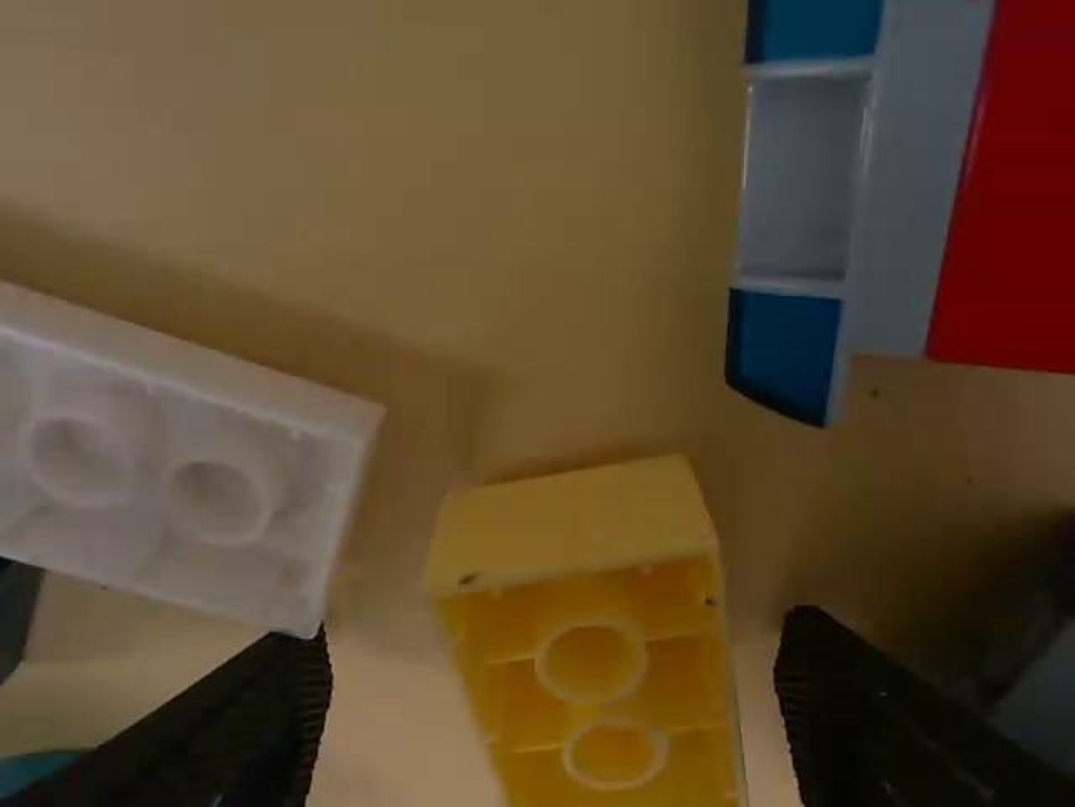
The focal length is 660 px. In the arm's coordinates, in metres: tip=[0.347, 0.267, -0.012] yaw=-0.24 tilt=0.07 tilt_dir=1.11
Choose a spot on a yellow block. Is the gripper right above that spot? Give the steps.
Yellow block: at (576, 589)
Going straight down, the gripper lands at: (555, 648)
Error right in the image ≈ 0.002 m
Error up in the image ≈ 0.021 m
Image right, in the arm's axes = (cos(yaw), sin(yaw)) = (cos(-0.24), sin(-0.24)) = (0.971, -0.238)
Image up, in the arm's axes = (-sin(yaw), cos(yaw)) = (0.238, 0.971)
Move = error right × image right + error up × image up = 0.002 × (0.971, -0.238) + 0.021 × (0.238, 0.971) = (0.007, 0.020) m
Target = tip + move = (0.347, 0.267) + (0.007, 0.020) = (0.354, 0.287) m
Distance to move = √(0.007² + 0.020²) = 0.021 m
Lined up (within 0.02 m)? 0.021 ≥ 0.02, so no
